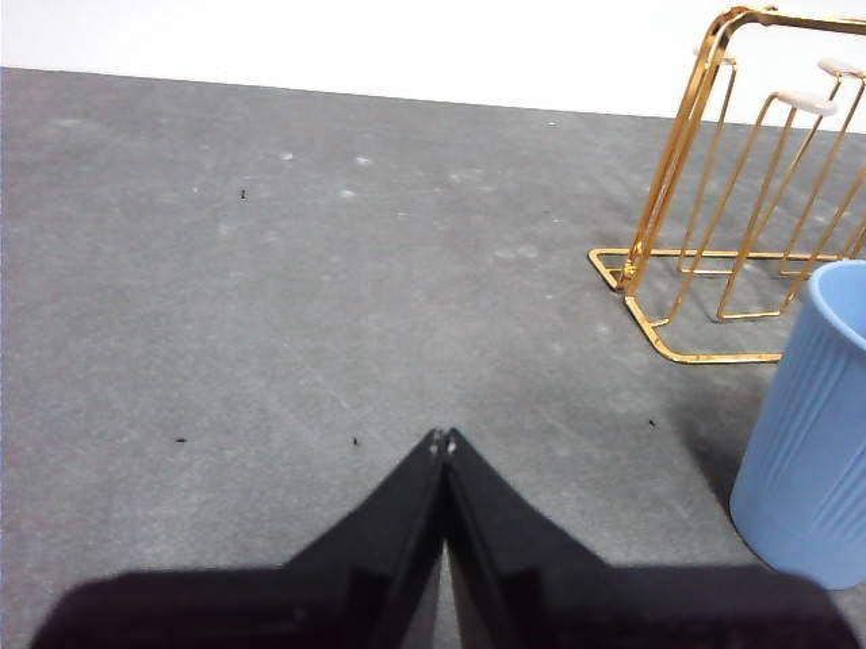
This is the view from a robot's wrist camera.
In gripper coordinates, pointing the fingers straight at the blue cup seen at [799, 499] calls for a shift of 13.0 cm to the right and 6.7 cm down.
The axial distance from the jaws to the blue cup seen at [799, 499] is 7.5 cm.
